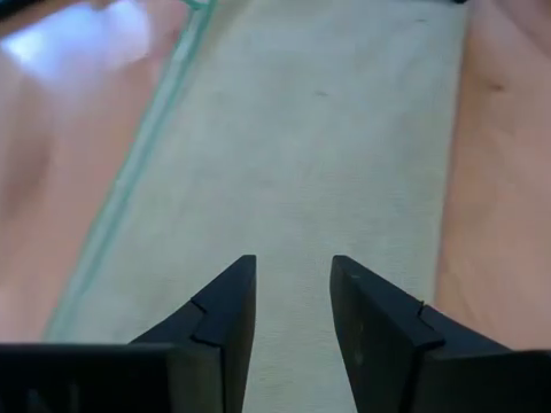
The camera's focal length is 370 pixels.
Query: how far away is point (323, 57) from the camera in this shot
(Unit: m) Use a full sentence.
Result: Point (323, 57) appears at a camera distance of 0.254 m.
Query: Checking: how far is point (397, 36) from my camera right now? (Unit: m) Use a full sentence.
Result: From the lens, point (397, 36) is about 0.244 m away.
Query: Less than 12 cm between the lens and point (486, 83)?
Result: No.
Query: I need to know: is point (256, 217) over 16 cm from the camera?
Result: Yes.
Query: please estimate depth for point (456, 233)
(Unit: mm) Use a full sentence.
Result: Point (456, 233) appears at a camera distance of 176 mm.
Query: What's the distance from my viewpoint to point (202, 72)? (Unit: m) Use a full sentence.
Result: Point (202, 72) sits 0.284 m from the camera.
